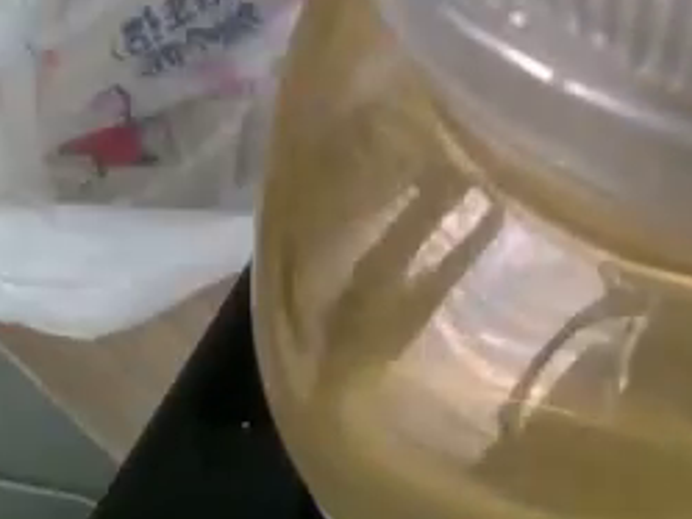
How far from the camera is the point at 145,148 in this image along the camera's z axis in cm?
57.1

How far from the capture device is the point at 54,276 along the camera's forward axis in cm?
47.3

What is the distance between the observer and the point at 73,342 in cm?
53.2

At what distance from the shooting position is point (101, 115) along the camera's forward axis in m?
0.56

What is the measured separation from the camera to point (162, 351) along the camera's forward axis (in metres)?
0.53

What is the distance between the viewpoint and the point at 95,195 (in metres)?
0.55

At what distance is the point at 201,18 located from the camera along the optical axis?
57.2 centimetres

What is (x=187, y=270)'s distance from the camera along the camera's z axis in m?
0.48

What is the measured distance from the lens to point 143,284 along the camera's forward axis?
478 mm
